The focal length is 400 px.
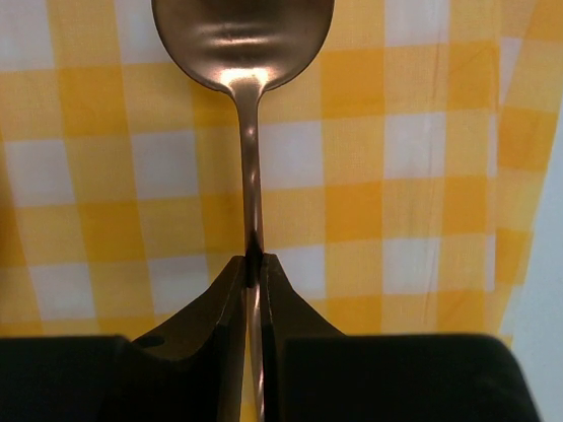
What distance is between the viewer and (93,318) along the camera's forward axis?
0.570 feet

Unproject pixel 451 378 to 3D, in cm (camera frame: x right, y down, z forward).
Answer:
(1.3, 1.3, 3.2)

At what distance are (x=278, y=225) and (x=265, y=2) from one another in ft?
0.279

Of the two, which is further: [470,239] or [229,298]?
[470,239]

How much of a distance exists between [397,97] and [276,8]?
0.063 m

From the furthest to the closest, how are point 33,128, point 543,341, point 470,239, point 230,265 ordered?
1. point 543,341
2. point 470,239
3. point 33,128
4. point 230,265

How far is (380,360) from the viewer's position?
0.032 m

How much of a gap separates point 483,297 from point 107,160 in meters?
0.175

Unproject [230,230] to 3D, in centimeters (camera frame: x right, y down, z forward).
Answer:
(-2.2, 0.8, 16.9)

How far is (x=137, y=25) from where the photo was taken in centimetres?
14.8

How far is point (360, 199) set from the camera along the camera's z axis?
6.68 inches

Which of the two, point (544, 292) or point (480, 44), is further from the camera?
point (544, 292)

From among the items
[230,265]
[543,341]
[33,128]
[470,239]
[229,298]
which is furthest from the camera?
[543,341]

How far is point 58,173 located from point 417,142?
14.6cm

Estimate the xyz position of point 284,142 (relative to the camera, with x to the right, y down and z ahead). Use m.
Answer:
(0.001, -0.028, 0.162)

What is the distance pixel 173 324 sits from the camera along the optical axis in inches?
3.31

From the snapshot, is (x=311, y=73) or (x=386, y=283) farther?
(x=386, y=283)

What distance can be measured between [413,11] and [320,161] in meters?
0.067

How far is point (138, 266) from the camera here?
170 millimetres

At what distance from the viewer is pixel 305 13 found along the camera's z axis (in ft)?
0.408

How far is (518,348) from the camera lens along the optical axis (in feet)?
0.655

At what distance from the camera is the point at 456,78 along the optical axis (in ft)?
0.527

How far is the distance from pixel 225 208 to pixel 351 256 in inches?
2.30
